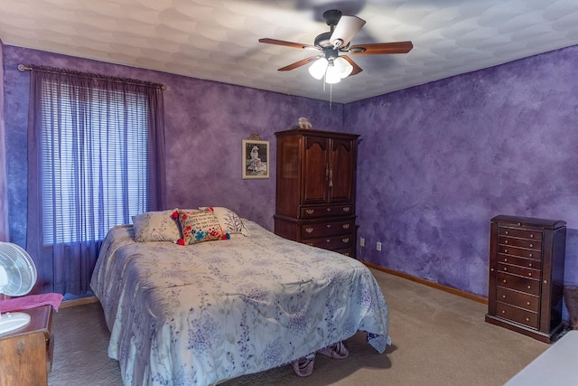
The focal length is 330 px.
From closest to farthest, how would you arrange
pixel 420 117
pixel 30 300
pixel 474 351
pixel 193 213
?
1. pixel 30 300
2. pixel 474 351
3. pixel 193 213
4. pixel 420 117

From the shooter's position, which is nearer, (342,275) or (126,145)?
(342,275)

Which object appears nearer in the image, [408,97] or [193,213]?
[193,213]

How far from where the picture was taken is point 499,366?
90.1 inches

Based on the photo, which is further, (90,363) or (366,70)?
(366,70)

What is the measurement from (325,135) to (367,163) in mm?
966

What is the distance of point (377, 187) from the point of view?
15.0ft

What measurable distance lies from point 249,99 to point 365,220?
7.65 feet

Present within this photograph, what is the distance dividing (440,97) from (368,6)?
209cm

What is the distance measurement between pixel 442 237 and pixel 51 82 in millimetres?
4269

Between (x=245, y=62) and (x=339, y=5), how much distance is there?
136cm

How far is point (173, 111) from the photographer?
11.8ft

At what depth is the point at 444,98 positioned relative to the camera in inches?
147

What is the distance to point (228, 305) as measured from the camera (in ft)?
5.71

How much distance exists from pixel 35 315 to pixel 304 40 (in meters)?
2.57

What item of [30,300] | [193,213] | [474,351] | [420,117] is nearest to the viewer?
[30,300]

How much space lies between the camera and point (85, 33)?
257 cm

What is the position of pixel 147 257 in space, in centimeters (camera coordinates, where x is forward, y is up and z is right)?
(235, -46, -101)

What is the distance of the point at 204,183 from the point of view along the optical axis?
3.84m

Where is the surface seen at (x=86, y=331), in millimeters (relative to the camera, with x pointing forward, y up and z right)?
(2707, -1138, -1670)

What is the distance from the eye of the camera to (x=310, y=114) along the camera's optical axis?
469 centimetres

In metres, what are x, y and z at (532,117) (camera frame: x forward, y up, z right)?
(3.02, 0.69, 2.24)

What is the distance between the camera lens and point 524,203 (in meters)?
3.11
